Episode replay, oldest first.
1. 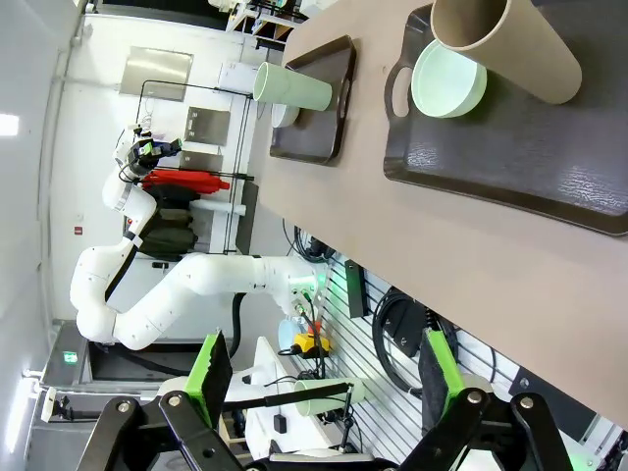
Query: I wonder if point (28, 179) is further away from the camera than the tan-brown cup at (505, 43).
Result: Yes
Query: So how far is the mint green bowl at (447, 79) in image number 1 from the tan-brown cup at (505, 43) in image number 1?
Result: Straight line: 18 cm.
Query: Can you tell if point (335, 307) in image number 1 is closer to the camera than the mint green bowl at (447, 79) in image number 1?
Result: No
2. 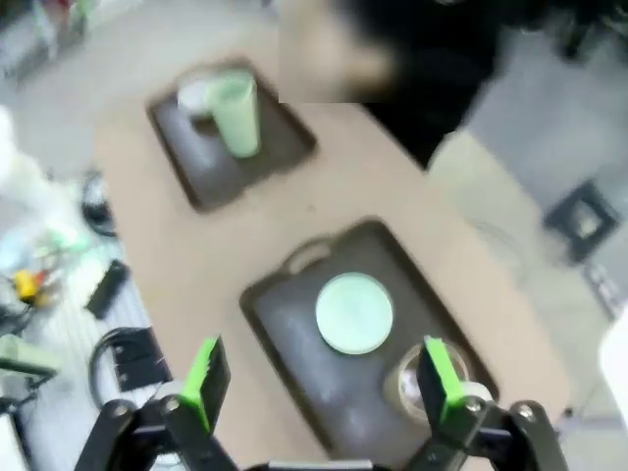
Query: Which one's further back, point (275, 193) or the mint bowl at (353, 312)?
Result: Looks like point (275, 193).
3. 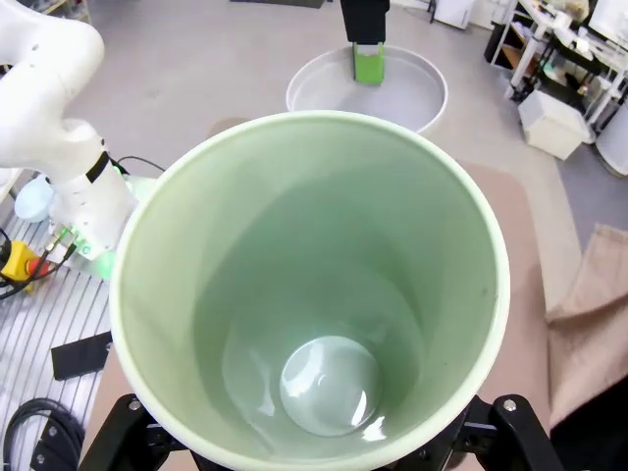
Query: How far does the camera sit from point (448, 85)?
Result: About 225 cm from the camera.
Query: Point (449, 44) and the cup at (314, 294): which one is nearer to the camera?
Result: The cup at (314, 294) is the nearer one.
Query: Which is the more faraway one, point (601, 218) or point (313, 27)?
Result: Point (313, 27) is deeper.
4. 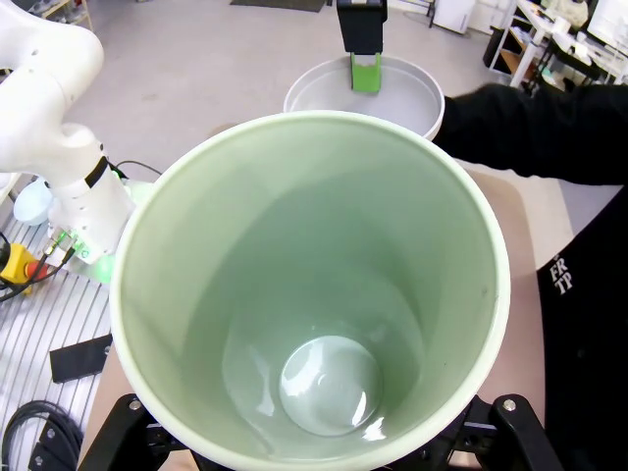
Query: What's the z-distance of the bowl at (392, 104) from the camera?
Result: It's 27 cm away.
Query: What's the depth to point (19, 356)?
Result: I'd say 48 cm.
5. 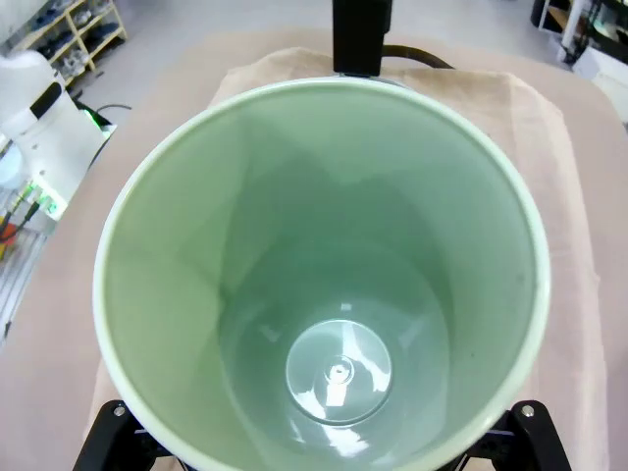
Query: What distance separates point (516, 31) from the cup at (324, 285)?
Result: Roughly 285 cm.
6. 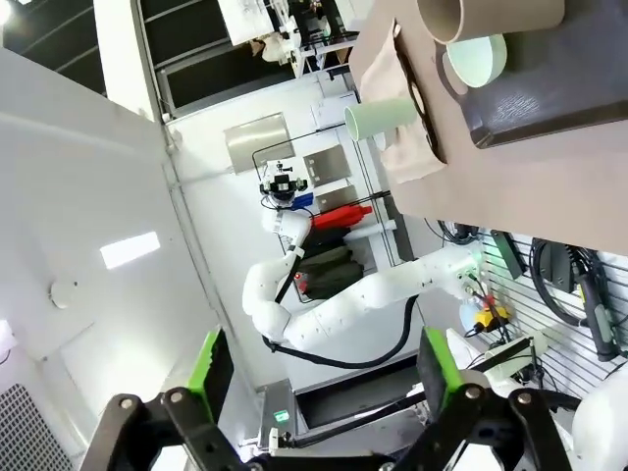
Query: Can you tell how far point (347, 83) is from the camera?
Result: That's 423 cm.
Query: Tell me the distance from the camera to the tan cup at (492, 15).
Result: The depth is 25 cm.
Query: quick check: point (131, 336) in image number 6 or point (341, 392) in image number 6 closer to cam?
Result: Closer: point (131, 336) in image number 6
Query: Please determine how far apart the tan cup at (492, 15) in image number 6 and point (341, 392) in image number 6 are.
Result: My estimate is 495 cm.
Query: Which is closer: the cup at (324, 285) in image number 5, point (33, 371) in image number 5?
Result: That would be the cup at (324, 285) in image number 5.
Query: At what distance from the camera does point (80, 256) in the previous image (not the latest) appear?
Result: It's about 27 cm away.
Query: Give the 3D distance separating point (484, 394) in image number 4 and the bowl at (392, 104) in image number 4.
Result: I'd say 37 cm.
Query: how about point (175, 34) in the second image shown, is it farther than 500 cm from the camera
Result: No
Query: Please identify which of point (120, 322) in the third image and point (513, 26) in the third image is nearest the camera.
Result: Point (120, 322) in the third image is closest.
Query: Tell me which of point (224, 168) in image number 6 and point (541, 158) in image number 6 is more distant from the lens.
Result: That would be point (224, 168) in image number 6.
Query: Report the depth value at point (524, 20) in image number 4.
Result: Close to 206 cm.
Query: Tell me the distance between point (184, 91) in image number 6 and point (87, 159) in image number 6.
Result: They're about 230 cm apart.
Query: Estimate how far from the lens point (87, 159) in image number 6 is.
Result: The depth is 235 cm.
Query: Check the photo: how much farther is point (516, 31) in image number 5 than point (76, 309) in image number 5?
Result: Roughly 177 cm.
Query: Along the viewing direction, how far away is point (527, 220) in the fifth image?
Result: It's about 7 cm away.
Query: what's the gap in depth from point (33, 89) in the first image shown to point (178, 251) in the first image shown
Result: 140 cm.
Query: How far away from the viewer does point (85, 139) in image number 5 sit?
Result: The depth is 44 cm.
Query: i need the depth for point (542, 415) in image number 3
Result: Somewhere near 38 cm.
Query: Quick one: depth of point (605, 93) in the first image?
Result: 24 cm.
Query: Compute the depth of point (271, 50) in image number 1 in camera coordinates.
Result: Depth: 390 cm.
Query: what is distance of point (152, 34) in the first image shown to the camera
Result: 337 cm or so.
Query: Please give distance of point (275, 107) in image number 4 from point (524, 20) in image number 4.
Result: Straight line: 210 cm.
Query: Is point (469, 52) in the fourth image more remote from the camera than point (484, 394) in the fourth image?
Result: Yes
